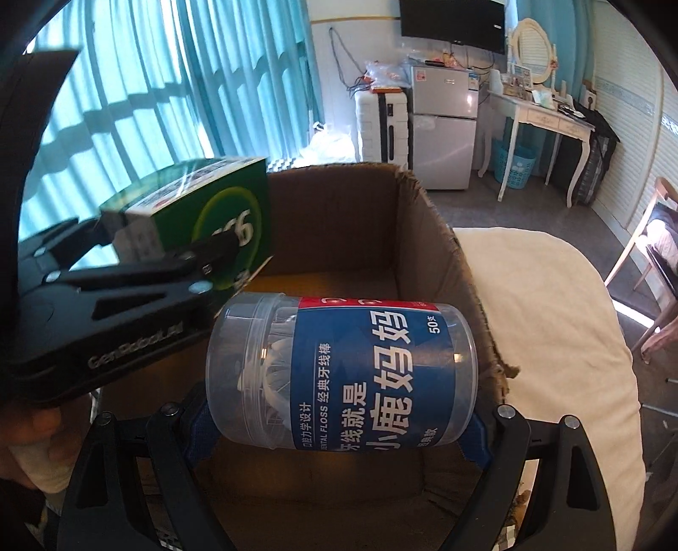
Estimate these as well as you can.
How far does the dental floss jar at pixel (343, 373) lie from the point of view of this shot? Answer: 3 in
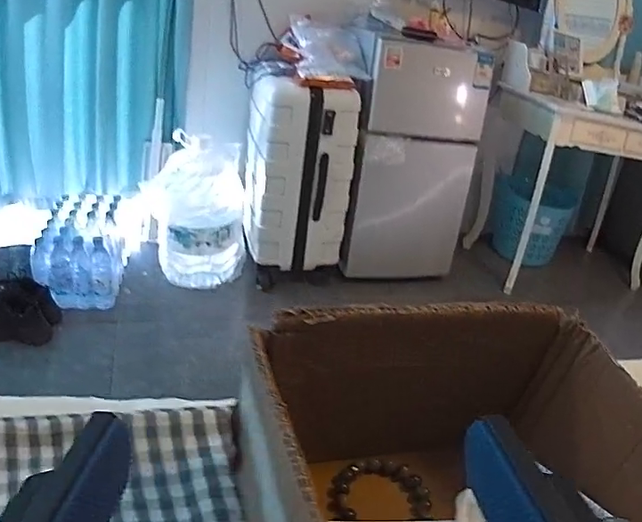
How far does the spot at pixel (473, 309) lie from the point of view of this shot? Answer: 13 in
